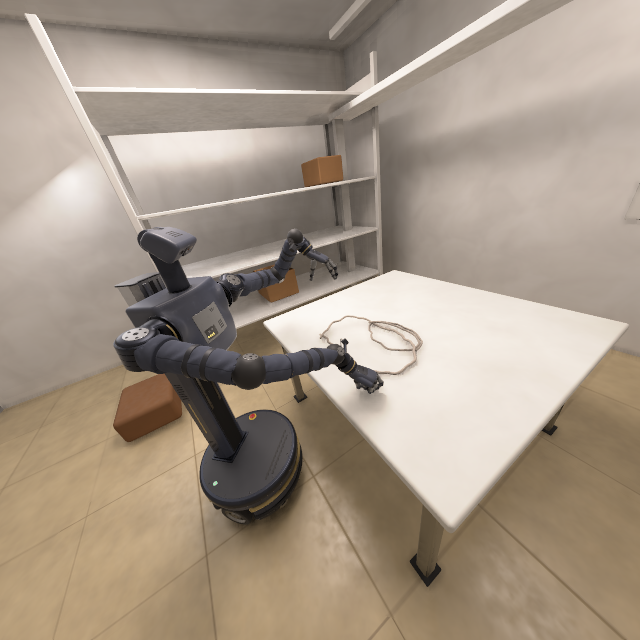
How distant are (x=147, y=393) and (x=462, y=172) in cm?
345.6

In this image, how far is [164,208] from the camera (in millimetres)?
2490

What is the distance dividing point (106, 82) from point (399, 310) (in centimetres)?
311.1

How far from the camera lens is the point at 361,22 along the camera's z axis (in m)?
2.384

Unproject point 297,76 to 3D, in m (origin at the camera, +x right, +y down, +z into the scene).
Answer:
(-0.260, -2.817, 2.693)

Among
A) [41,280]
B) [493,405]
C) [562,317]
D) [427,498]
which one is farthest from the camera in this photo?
[41,280]

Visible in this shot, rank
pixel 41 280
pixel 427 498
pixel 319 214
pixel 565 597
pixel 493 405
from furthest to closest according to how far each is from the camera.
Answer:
pixel 319 214, pixel 41 280, pixel 565 597, pixel 493 405, pixel 427 498

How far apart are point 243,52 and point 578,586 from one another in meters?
4.397

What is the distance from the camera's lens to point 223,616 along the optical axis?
3.098ft

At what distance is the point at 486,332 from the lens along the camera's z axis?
3.653ft

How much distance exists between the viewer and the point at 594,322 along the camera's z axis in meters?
1.055

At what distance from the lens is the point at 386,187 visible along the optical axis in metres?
3.044

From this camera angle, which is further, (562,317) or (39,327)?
(39,327)

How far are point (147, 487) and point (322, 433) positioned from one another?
3.719 feet

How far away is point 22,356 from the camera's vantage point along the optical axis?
232.1cm

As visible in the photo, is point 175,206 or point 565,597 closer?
point 565,597

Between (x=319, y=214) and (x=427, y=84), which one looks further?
(x=319, y=214)

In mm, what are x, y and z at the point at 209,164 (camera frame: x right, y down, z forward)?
(-1214, -1708, 2557)

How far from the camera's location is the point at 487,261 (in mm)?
2348

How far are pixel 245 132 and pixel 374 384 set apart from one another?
312.6 centimetres

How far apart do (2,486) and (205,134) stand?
3.373 m

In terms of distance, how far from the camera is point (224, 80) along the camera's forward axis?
238.4cm

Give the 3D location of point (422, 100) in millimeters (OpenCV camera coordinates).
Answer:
(1016, -2175, 2307)
